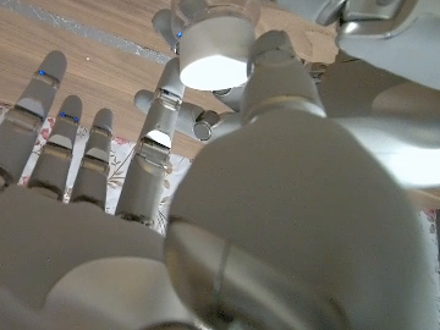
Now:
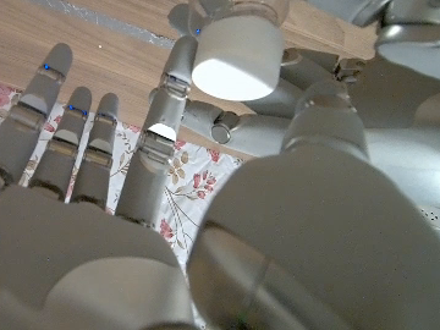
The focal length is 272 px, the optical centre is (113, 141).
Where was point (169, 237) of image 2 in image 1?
hidden
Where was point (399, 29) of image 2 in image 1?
[354, 26]
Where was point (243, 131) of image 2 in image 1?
[223, 127]
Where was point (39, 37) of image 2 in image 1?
[28, 49]
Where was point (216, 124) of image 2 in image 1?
[198, 121]
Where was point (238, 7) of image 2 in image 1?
[216, 10]
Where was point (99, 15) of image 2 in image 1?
[87, 27]
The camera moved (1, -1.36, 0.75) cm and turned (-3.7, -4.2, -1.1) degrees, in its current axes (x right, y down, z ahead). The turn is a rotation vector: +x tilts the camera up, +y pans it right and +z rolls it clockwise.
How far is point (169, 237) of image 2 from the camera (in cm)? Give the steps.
In image 1: hidden, so can't triangulate
Depth ≈ 54.7 cm
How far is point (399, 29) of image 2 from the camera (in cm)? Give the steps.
In image 1: (354, 26)
Lens distortion: small, but non-square pixels can throw off triangulation
Depth ≈ 9.2 cm
